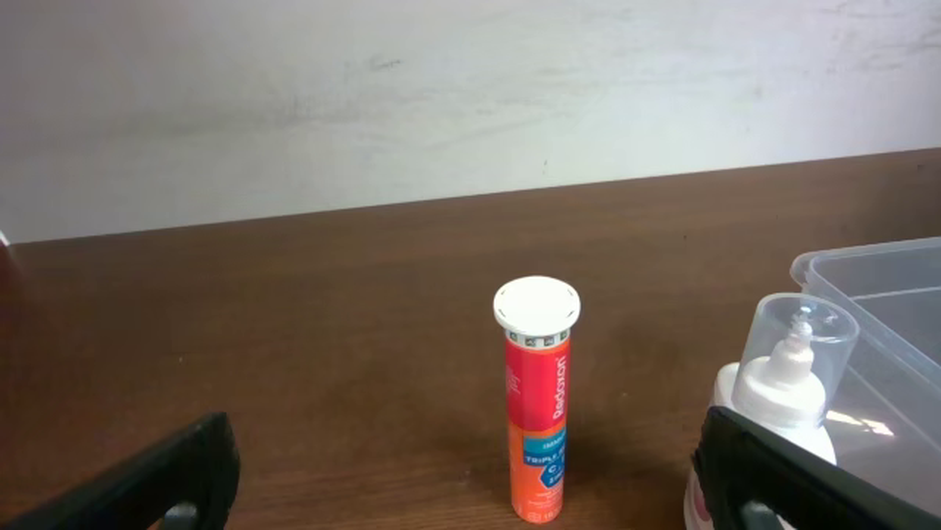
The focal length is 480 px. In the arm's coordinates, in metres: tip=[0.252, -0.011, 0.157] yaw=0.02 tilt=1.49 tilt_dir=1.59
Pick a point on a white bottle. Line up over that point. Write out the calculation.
White bottle: pixel (780, 390)
Where the gripper would land: below the image
Error right in the image ~ 0.116 m
Error up in the image ~ 0.071 m
Image right, in the arm's axes = (cos(yaw), sin(yaw)) = (cos(0.02), sin(0.02)) = (1.000, 0.020)
Image up, in the arm's axes = (-sin(yaw), cos(yaw)) = (-0.020, 1.000)
Move = error right * image right + error up * image up = 0.116 * (1.000, 0.020) + 0.071 * (-0.020, 1.000) = (0.115, 0.073) m
Target = tip + move = (0.252, -0.011) + (0.115, 0.073) = (0.367, 0.062) m
Distance to move = sqrt(0.115**2 + 0.073**2) = 0.136 m
Already lined up (within 0.02 m)? 0.136 >= 0.02, so no
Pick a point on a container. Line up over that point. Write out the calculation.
Container: pixel (877, 278)
Where the gripper would land: below the image
Error right in the image ~ 0.223 m
Error up in the image ~ 0.161 m
Image right, in the arm's axes = (cos(yaw), sin(yaw)) = (cos(0.02), sin(0.02)) = (1.000, 0.020)
Image up, in the arm's axes = (-sin(yaw), cos(yaw)) = (-0.020, 1.000)
Move = error right * image right + error up * image up = 0.223 * (1.000, 0.020) + 0.161 * (-0.020, 1.000) = (0.220, 0.165) m
Target = tip + move = (0.252, -0.011) + (0.220, 0.165) = (0.472, 0.154) m
Distance to move = sqrt(0.220**2 + 0.165**2) = 0.275 m
Already lined up (within 0.02 m)? 0.275 >= 0.02, so no
